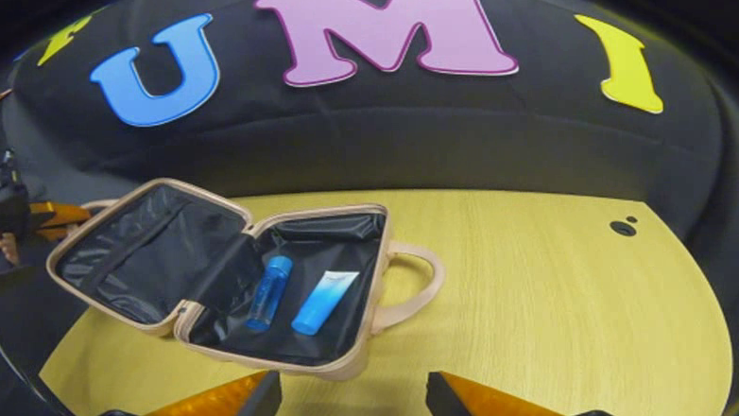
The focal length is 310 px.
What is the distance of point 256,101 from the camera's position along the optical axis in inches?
19.28

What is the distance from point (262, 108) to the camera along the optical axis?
0.50 metres

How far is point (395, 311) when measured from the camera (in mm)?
299

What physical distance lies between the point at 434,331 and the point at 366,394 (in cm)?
11.4

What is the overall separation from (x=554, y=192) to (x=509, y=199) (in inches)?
4.47

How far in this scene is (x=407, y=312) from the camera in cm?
29.5

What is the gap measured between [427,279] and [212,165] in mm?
537

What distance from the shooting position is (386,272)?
0.42 meters

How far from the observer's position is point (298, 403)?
0.25 m

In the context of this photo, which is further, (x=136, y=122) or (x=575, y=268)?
(x=136, y=122)

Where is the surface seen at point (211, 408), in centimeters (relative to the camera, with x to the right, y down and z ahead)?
(-6.2, 8.6, 8.0)

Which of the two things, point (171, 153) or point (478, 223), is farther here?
point (171, 153)

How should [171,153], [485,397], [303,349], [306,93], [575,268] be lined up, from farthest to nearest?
[171,153] → [306,93] → [575,268] → [303,349] → [485,397]

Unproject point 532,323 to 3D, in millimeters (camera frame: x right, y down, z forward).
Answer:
(200, 144, 296)

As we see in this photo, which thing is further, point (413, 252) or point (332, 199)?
point (332, 199)

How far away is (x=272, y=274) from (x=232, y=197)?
0.37 m

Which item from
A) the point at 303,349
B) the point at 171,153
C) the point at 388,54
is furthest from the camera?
the point at 171,153

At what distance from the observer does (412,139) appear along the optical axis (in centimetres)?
51.8

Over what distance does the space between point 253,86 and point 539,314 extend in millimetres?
587

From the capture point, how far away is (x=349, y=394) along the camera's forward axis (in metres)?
0.25

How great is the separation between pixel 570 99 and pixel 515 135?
0.441ft

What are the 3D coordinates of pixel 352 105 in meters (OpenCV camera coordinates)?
(-0.026, -0.199, 0.483)

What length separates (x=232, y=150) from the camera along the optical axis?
1.892 ft
